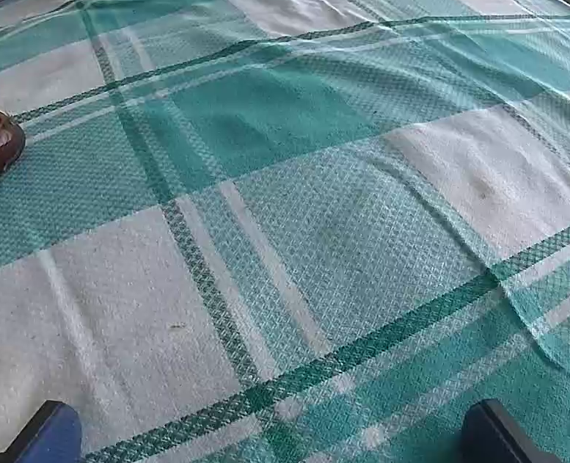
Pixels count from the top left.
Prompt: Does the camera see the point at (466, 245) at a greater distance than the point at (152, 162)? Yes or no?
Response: no

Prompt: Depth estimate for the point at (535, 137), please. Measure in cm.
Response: 19.3

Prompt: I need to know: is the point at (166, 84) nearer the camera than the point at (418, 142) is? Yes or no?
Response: no

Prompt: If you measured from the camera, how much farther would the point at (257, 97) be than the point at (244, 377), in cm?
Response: 8.6

